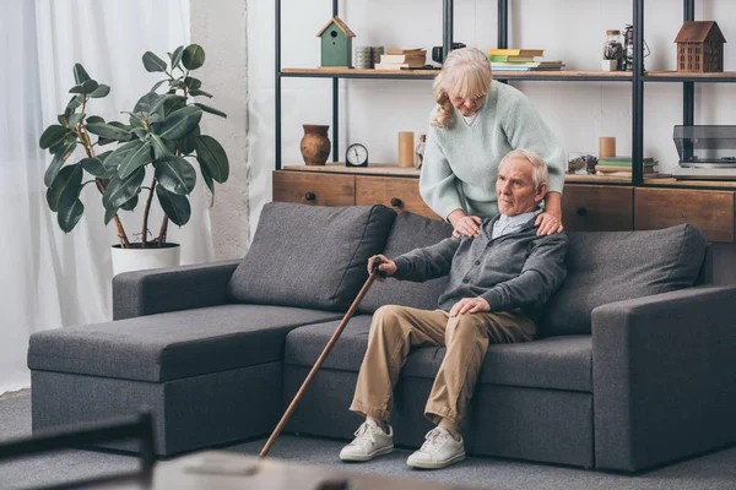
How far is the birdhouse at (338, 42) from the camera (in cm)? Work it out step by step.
Endpoints: (336, 16), (336, 67)
Physical span: about 22.3 cm
Span in pixels = 67 - 16 = 51 px
Focal length: about 1700 px
Distance = focal length * physical span / span in pixels = 1700 * 22.3 / 51 = 743.3 cm
